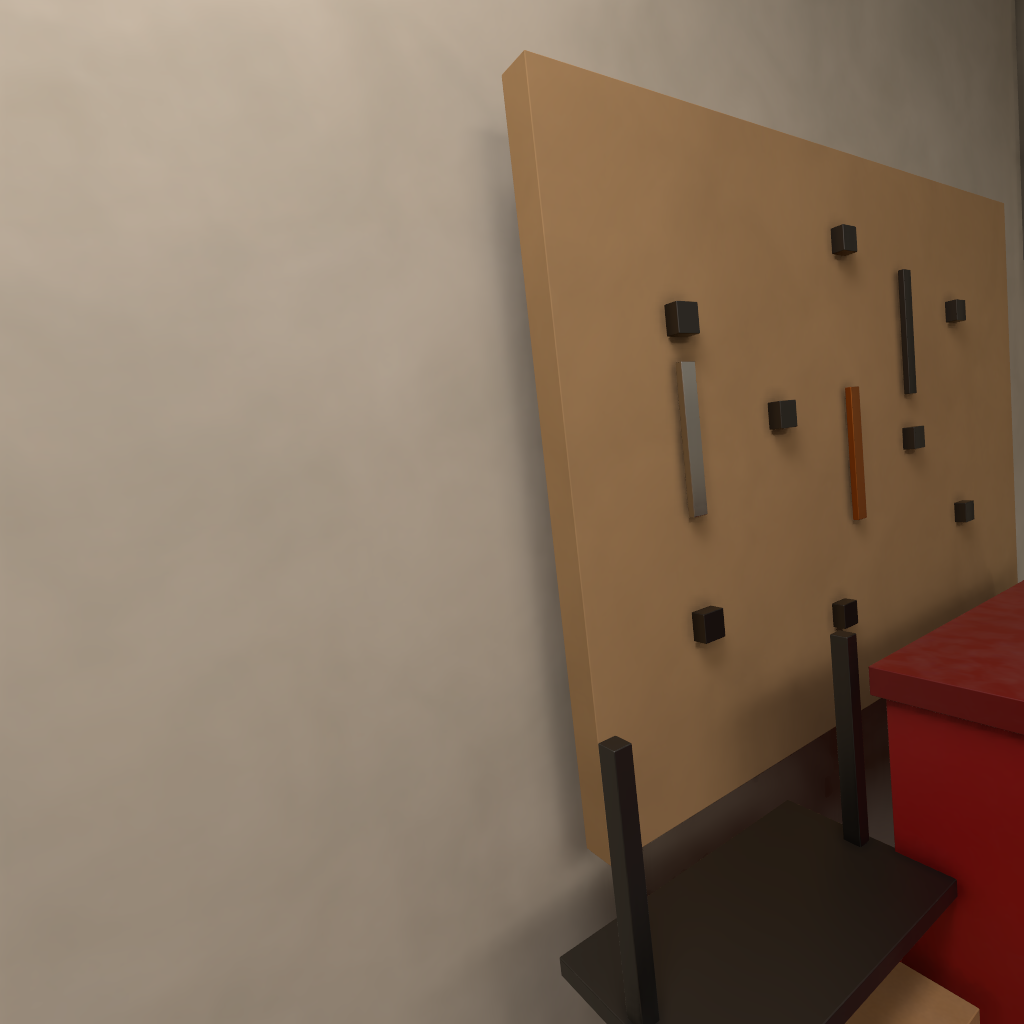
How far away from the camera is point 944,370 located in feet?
5.878

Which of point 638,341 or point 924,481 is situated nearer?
point 638,341

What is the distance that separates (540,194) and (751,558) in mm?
840

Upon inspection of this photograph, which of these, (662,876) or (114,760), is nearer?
(114,760)

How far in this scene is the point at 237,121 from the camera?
0.893 meters

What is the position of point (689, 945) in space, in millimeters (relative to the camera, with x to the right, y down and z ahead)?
(257, 628, 874)

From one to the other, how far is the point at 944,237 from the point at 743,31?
838mm

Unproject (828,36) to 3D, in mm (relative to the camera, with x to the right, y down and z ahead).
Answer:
(907, -1362, 1730)

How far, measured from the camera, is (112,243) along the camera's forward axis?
2.665 feet

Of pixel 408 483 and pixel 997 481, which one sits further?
pixel 997 481

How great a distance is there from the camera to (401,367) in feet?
3.413

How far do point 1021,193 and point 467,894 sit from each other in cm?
332.3

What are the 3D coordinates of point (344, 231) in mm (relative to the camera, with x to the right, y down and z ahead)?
(-272, -456, 982)

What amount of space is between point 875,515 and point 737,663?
645 millimetres

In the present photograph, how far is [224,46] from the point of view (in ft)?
2.894

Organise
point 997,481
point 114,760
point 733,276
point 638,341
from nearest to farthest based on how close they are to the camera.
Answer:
point 114,760 → point 638,341 → point 733,276 → point 997,481

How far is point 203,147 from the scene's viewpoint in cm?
86.9

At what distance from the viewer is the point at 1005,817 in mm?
871

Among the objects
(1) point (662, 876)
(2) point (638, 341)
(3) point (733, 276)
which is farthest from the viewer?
(1) point (662, 876)

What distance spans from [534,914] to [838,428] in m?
1.294

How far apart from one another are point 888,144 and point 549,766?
2.145 m

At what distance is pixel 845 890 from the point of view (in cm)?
94.2

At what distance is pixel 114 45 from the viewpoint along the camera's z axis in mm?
810
